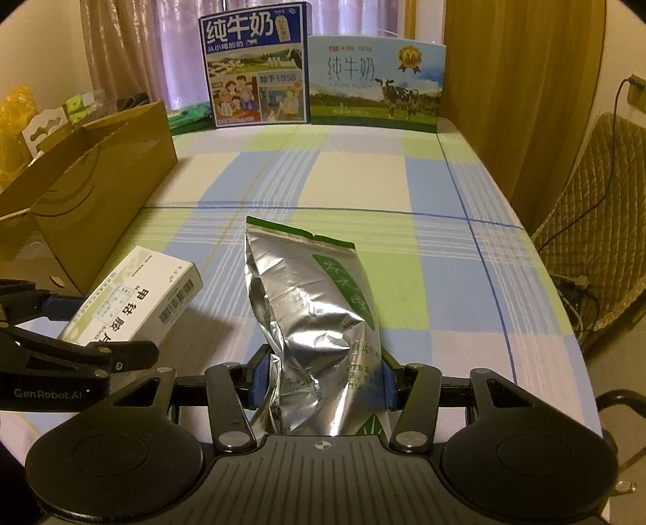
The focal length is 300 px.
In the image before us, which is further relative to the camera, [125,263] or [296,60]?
[296,60]

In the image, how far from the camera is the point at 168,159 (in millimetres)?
455

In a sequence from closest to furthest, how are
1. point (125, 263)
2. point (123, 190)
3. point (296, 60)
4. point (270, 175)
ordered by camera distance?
point (125, 263), point (123, 190), point (270, 175), point (296, 60)

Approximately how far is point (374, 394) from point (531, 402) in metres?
0.060

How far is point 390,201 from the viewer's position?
37.8cm

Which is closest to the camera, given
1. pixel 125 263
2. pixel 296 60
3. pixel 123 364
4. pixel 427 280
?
pixel 123 364

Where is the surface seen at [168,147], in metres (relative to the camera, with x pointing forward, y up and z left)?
(0.452, 0.235, 0.275)

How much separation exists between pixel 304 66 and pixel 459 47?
14.96 inches

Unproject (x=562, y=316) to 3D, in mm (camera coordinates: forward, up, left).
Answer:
(242, -38, -252)

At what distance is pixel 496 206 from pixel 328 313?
1.224ft

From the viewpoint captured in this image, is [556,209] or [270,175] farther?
[556,209]

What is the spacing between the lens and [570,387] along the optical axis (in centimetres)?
18.6

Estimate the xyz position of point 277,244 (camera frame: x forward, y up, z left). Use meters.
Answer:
(0.150, 0.018, 0.023)

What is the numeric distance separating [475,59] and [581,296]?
0.643 meters

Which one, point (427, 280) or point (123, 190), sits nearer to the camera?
point (427, 280)

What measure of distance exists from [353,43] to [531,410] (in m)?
0.618

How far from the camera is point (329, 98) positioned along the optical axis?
21.18 inches

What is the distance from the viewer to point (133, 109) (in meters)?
0.398

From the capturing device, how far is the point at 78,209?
0.250m

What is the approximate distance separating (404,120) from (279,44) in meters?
0.302

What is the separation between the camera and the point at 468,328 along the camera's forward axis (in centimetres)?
24.2

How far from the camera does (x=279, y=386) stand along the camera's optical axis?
0.368 ft

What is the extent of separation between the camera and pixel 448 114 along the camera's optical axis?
638mm
